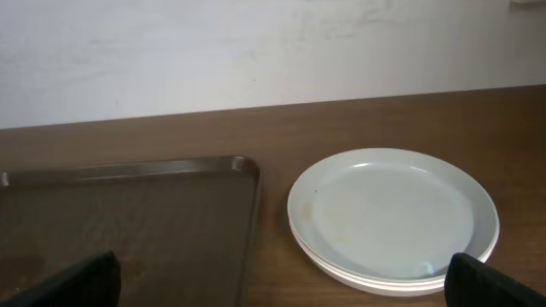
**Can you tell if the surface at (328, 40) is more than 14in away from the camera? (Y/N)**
Y

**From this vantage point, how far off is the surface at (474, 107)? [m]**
The camera sees the surface at (474, 107) at a depth of 0.527m.

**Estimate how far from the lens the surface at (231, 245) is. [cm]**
Measured from the camera, the surface at (231, 245) is 33.4cm away.

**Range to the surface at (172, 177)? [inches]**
The depth of the surface at (172, 177) is 17.8in.

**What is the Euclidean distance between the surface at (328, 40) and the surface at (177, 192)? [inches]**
The distance of the surface at (328, 40) from the surface at (177, 192) is about 13.5in.

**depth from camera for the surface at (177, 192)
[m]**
Looking through the camera, the surface at (177, 192) is about 0.420m away.

